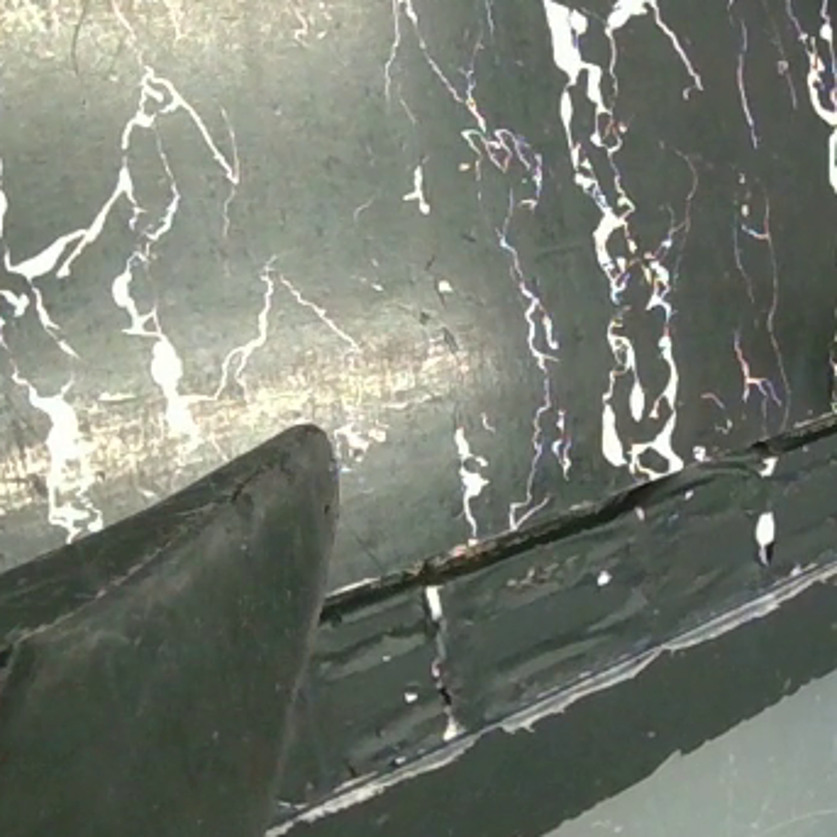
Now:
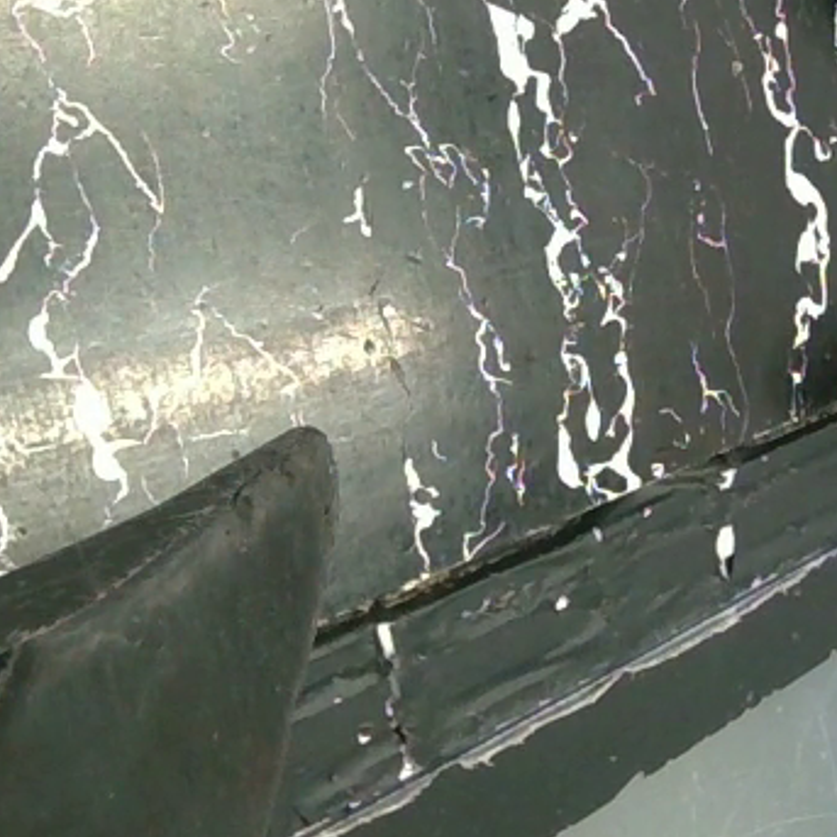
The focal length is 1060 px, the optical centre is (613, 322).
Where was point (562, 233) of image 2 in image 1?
[610, 218]
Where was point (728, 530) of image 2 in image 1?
[768, 517]
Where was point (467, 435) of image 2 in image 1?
[515, 408]
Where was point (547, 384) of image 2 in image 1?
[594, 363]
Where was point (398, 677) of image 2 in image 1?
[445, 639]
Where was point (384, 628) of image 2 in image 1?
[432, 591]
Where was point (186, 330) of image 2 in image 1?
[255, 294]
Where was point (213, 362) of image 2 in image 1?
[279, 325]
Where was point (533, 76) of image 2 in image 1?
[585, 68]
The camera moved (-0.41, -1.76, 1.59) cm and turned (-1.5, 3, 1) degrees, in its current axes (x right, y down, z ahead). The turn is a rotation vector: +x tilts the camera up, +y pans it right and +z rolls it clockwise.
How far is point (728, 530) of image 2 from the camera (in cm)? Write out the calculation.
In image 1: (768, 517)
Lens distortion: small
Corrected for the turn = (768, 517) rotated by (1.5, -3, -1) degrees = (714, 485)
Parallax in y = 485 - 530 = -45 px
Pixels from centre = 485 - 322 = 163 px
Depth = (focal length · move down - pixels from centre · move ahead) / parallax = (1060 · (-1.76) - 163 · 1.59) / (-45) = (-1865.6 - 259.17) / (-45) = -2124.77 / (-45) = 47.2 cm
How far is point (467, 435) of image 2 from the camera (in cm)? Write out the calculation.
In image 1: (515, 408)
Lens distortion: small
Corrected for the turn = (515, 408) rotated by (1.5, -3, -1) degrees = (460, 383)
Parallax in y = 383 - 435 = -52 px
Pixels from centre = 383 - 322 = 61 px
Depth = (focal length · move down - pixels from centre · move ahead) / parallax = (1060 · (-1.76) - 61 · 1.59) / (-52) = (-1865.6 - 96.99) / (-52) = -1962.59 / (-52) = 37.7 cm
